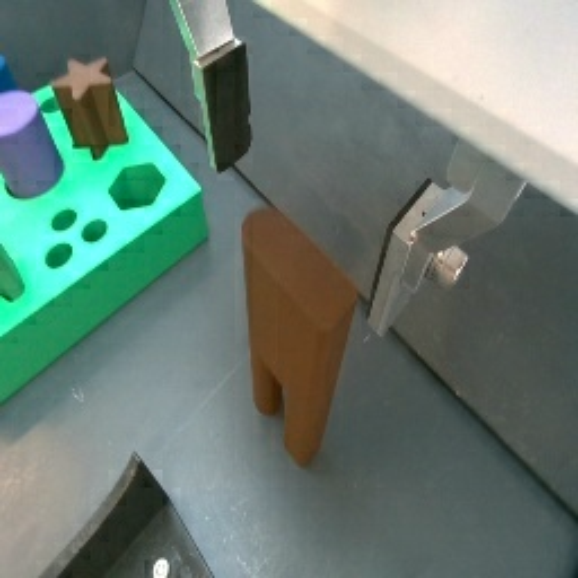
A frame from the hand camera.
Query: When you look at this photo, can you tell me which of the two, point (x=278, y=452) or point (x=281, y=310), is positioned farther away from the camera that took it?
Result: Point (x=278, y=452).
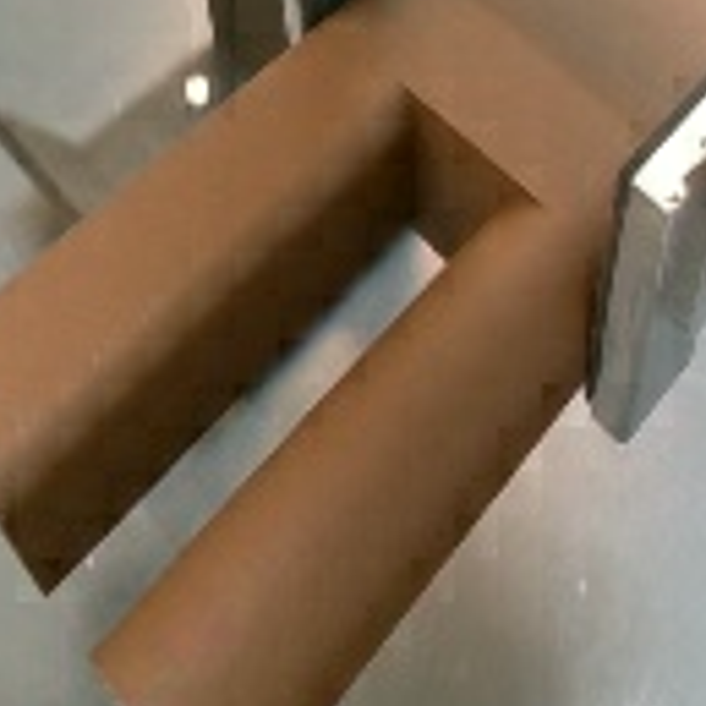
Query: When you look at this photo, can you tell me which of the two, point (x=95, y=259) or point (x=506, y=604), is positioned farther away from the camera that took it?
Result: Point (x=506, y=604).
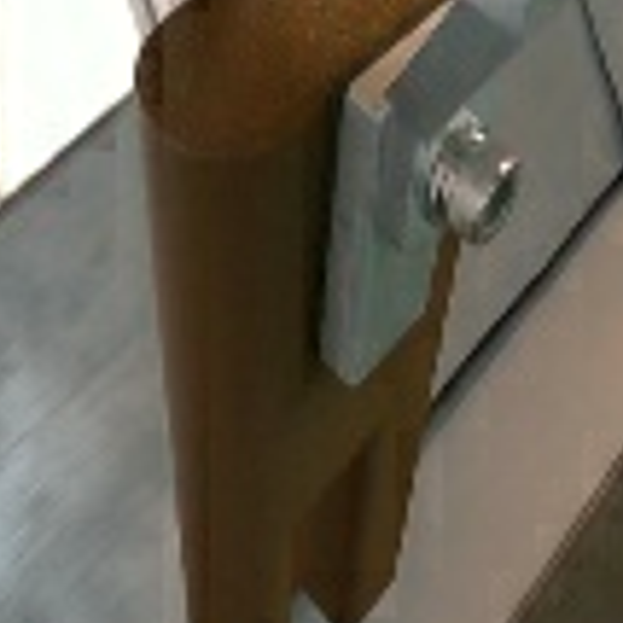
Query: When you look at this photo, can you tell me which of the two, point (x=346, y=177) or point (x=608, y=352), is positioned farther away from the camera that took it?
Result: Point (x=608, y=352).
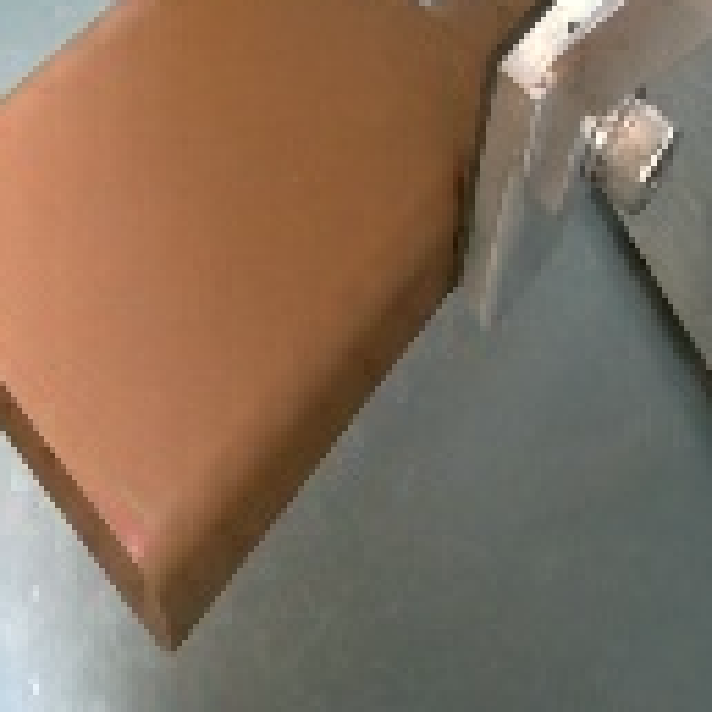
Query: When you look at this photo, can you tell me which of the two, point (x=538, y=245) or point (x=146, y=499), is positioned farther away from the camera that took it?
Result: Point (x=538, y=245).
